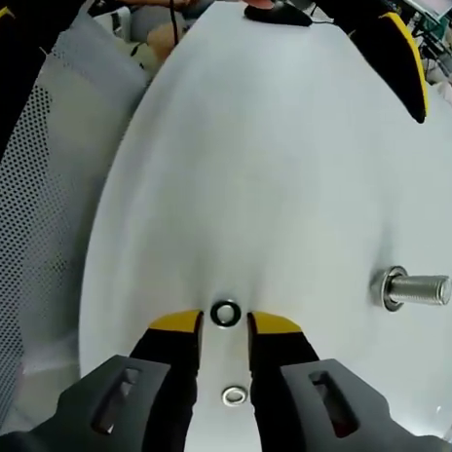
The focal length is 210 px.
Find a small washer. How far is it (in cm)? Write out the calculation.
Position in the image: (226, 313)
Edges: (210, 314), (240, 314)
Size in the image = 240 − 210 = 30 px
Real size ≈ 1.8 cm
Distance = focal length × real size / size in the image = 210 × 1.8 / 30 = 12.6 cm
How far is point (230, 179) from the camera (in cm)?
13.9
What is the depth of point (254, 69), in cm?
16.2
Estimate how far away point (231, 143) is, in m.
0.144
